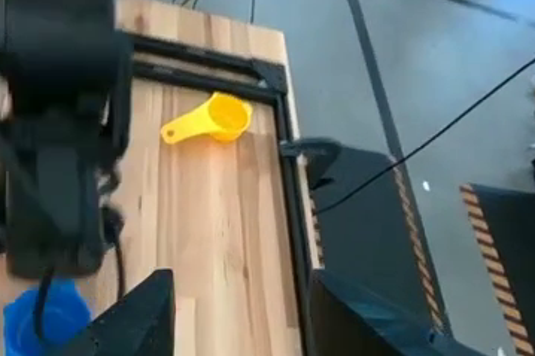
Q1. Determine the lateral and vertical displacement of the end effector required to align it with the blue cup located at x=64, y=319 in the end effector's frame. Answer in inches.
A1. 6 in left / 9 in down.

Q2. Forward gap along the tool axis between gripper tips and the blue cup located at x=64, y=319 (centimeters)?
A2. 32 cm.

